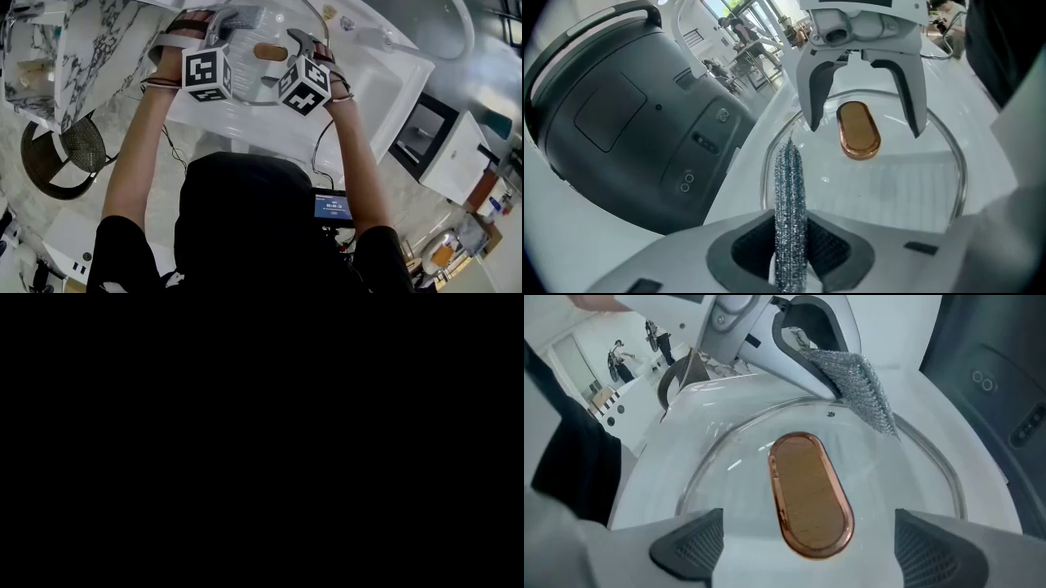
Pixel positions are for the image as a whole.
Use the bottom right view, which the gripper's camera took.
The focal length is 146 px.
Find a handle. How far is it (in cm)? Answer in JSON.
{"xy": [810, 493], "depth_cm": 7.3}
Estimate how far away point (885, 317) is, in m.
0.194
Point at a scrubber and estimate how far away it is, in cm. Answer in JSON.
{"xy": [864, 391], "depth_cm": 11.1}
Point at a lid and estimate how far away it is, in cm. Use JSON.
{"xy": [888, 479], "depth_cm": 15.4}
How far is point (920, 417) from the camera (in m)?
0.179
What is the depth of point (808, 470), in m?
0.081
